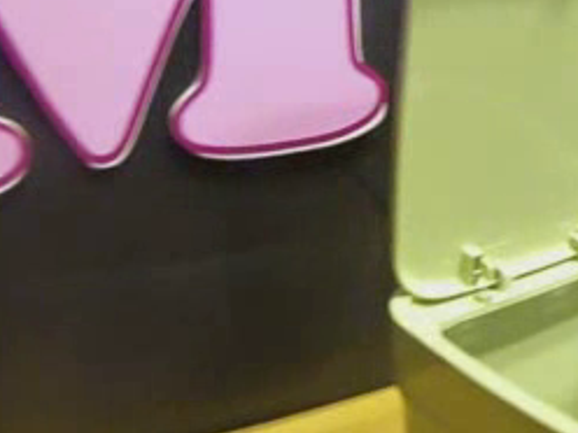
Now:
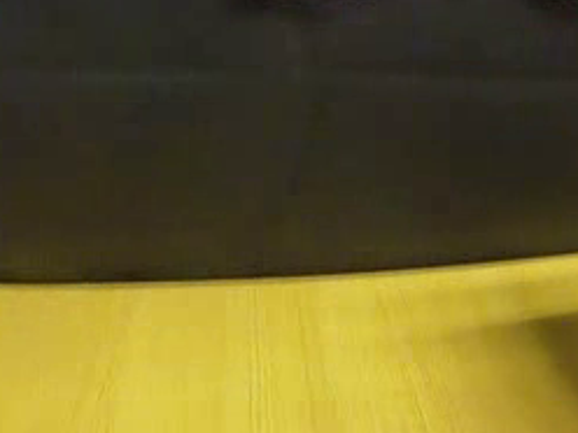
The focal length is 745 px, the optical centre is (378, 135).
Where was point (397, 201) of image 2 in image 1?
[101, 397]
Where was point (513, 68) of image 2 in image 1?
[189, 247]
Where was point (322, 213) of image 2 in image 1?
[25, 419]
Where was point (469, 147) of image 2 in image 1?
[163, 332]
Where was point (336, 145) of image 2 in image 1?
[12, 353]
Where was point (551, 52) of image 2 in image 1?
[231, 221]
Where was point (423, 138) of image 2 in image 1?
[106, 331]
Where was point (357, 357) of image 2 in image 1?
out of view
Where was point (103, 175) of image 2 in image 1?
out of view
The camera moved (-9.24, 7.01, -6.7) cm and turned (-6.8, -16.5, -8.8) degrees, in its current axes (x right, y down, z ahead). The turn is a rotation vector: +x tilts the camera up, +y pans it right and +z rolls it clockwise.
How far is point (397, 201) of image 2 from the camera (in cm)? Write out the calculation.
Match in image 1: (101, 397)
Lens distortion: too large to triangulate
Depth by eye: about 60.9 cm
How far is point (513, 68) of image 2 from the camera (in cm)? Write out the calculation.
Match in image 1: (189, 247)
Lens distortion: too large to triangulate
Depth by eye: about 54.7 cm
